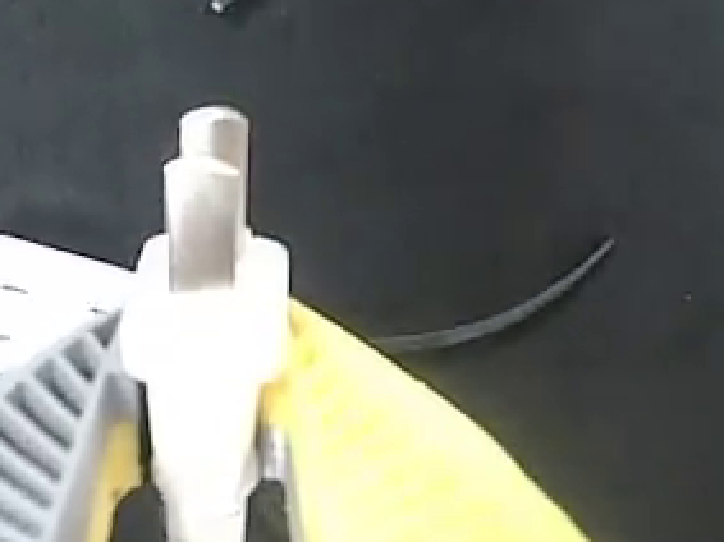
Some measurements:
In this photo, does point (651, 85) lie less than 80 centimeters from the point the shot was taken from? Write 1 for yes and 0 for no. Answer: 1
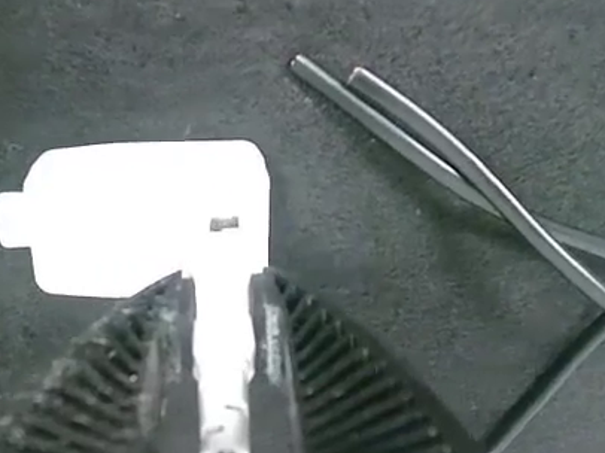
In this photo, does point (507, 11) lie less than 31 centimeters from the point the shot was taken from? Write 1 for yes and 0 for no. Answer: 1
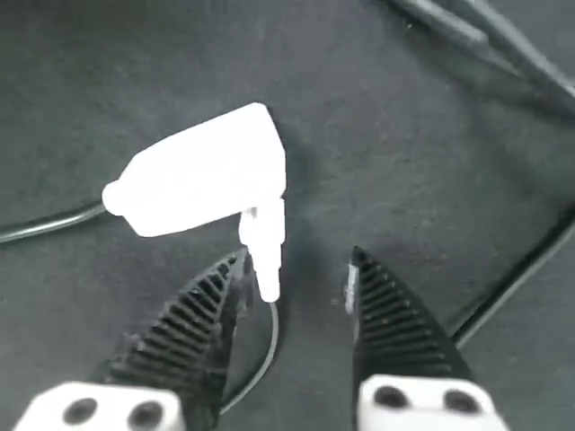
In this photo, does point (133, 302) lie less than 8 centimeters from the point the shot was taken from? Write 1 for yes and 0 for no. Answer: 0
